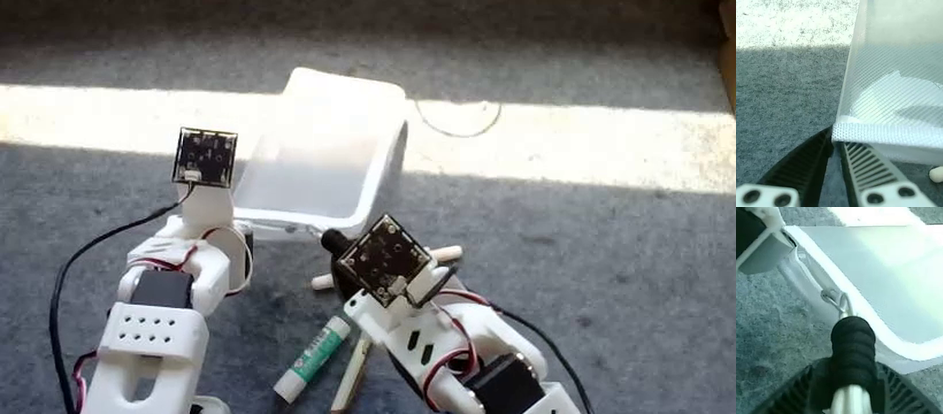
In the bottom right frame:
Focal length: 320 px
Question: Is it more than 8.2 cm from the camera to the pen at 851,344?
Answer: yep

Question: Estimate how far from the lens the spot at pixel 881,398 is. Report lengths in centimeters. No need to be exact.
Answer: 11

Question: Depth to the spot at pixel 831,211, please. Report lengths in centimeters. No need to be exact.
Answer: 33

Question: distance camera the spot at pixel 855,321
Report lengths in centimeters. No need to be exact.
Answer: 13

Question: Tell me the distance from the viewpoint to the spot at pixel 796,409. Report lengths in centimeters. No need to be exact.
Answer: 10

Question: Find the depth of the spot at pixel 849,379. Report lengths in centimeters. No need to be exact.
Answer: 11

